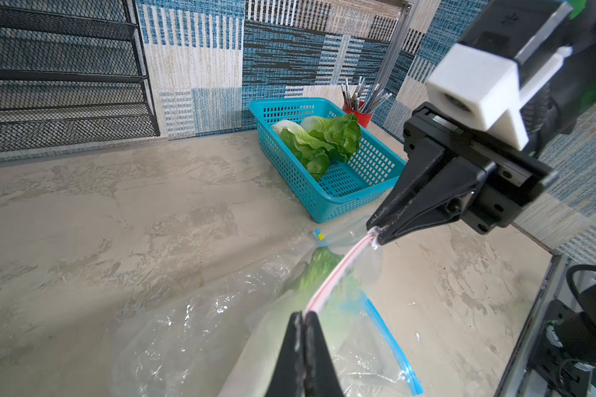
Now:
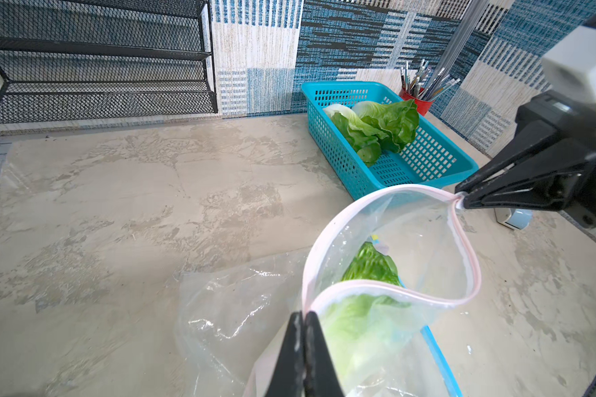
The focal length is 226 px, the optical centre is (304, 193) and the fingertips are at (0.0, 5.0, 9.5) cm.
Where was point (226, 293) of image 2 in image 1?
[176, 326]
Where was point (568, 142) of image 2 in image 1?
[458, 161]
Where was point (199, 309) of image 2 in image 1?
[145, 350]
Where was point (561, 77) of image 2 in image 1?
[445, 99]
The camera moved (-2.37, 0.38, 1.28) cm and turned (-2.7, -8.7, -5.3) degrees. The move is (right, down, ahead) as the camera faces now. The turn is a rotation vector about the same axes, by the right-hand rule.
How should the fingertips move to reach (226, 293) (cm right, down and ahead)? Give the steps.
Match in image 1: (176, 326)
Lens distortion: small, but non-square pixels can throw off triangulation
Estimated depth ~ 30.9 cm
Right of the camera ~ -10.7 cm
Down from the camera ~ 12.8 cm
From the fingertips = (right, down, depth) - fingertips = (-10.7, 12.8, 30.9) - (0.0, 5.0, 9.5) = (-10.7, 7.8, 21.4) cm
Between the fingers? no
